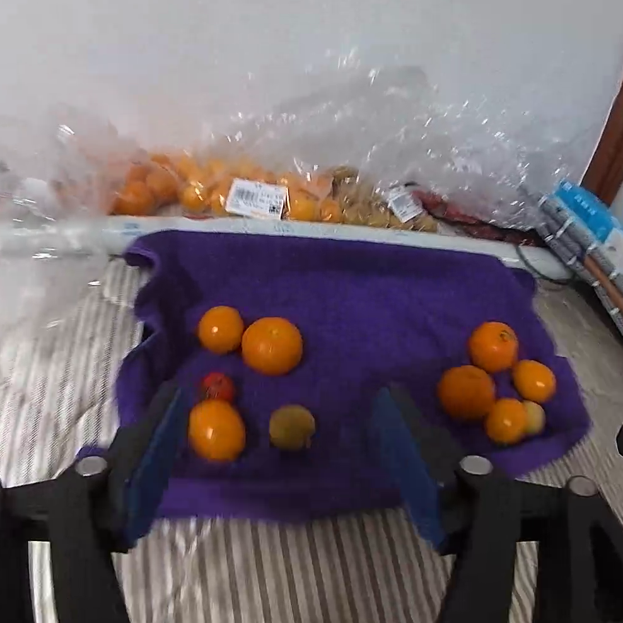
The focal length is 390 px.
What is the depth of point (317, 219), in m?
0.379
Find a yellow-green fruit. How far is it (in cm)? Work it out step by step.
Location: (291, 425)
Edge pixels: (269, 427), (315, 427)
Span in the image = 315 − 269 = 46 px
True span ≈ 2.7 cm
Distance from the camera = focal length × true span ÷ span in the image = 390 × 2.7 ÷ 46 = 22.9 cm
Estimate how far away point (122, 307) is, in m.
0.292
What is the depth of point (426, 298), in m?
0.336
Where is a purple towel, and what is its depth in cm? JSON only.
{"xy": [378, 314], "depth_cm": 31.7}
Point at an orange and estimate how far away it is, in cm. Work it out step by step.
Location: (273, 343)
Edge pixels: (241, 346), (302, 346)
Span in the image = 302 − 241 = 61 px
True span ≈ 4.0 cm
Distance from the camera = focal length × true span ÷ span in the image = 390 × 4.0 ÷ 61 = 25.6 cm
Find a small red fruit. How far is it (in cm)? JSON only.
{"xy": [217, 386], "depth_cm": 23.0}
